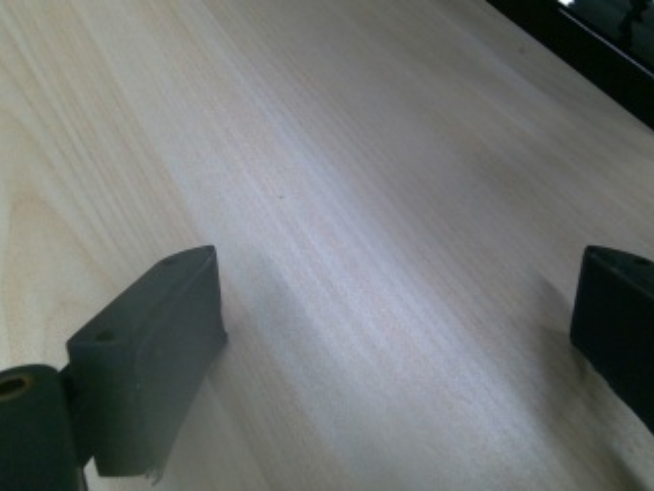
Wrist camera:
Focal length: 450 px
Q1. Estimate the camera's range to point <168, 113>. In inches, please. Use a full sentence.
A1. From the viewpoint of this photo, point <168, 113> is 5.5 in away.

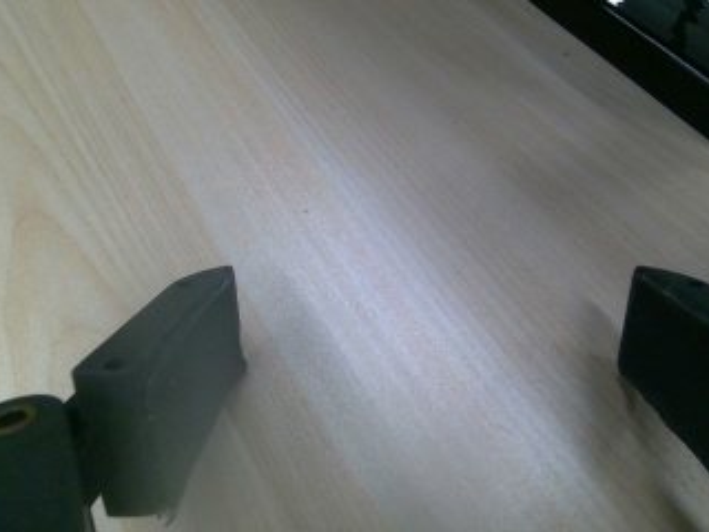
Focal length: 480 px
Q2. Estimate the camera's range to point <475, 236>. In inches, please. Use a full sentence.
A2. From the viewpoint of this photo, point <475, 236> is 4.5 in away.

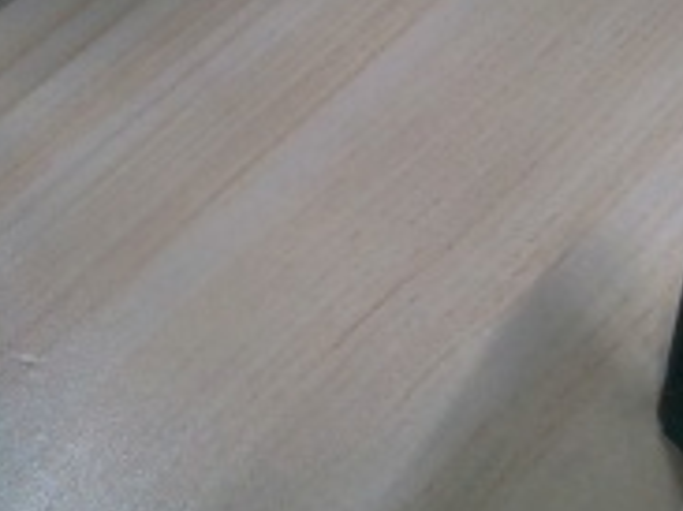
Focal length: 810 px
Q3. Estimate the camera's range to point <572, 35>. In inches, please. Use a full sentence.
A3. From the viewpoint of this photo, point <572, 35> is 5.1 in away.

